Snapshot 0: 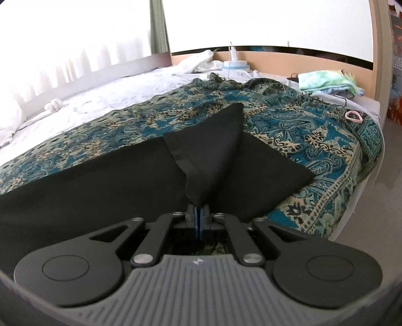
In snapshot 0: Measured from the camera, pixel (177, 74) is 93.9 cm away.
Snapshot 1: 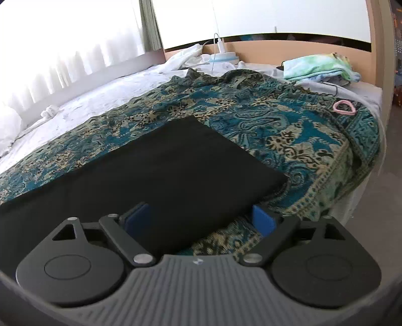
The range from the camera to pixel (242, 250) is 12.4 cm.
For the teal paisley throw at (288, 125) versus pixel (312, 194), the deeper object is the teal paisley throw at (288, 125).
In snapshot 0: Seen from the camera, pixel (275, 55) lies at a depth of 74.7 cm.
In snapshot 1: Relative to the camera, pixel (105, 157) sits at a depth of 28.0 cm.
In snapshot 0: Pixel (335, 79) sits 41.5 cm from the camera.
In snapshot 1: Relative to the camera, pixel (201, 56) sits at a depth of 91.1 cm.
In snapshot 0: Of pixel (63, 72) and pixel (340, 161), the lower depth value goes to pixel (340, 161).
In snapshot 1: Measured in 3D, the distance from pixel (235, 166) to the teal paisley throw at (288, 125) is 12.5 cm.
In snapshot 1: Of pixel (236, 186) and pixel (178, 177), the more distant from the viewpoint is pixel (178, 177).
